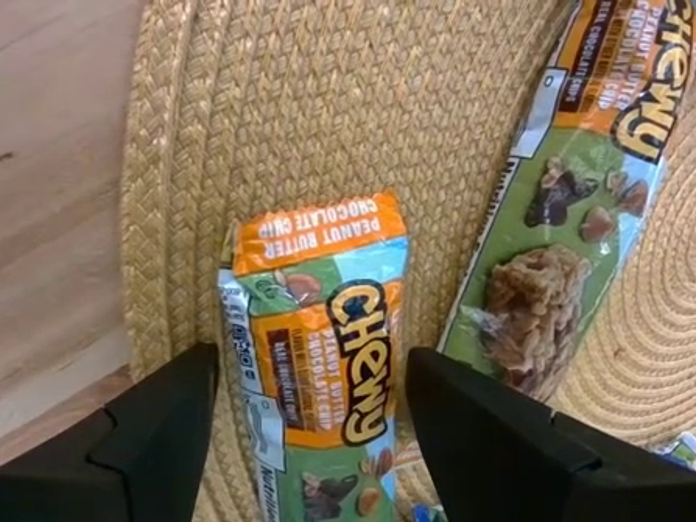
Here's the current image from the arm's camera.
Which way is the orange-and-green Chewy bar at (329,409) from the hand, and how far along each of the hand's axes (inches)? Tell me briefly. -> The move is 0.0 inches to the right, 0.1 inches down and 0.4 inches back.
